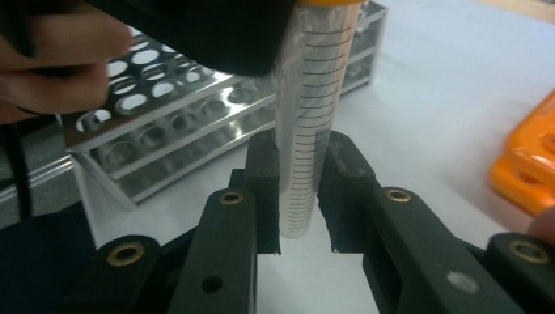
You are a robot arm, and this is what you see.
Query: Depth check: is the spot at pixel <50, 192> in front of the spot at pixel <414, 68> from the camera's point of view? True or false?
Result: false
Query: Looking at this photo, what's the depth of the spot at pixel <136, 121>?
Result: about 0.167 meters
Query: how far away is the spot at pixel <125, 191> from the camera in this shot
Result: about 0.198 meters
Query: How far from the camera would you say the spot at pixel <508, 223> is?
Result: about 0.181 meters
Query: distance from camera to the spot at pixel <176, 107>?
Result: about 0.177 meters
Query: Estimate how far from the lens the spot at pixel <232, 98> is.
Result: about 0.218 meters
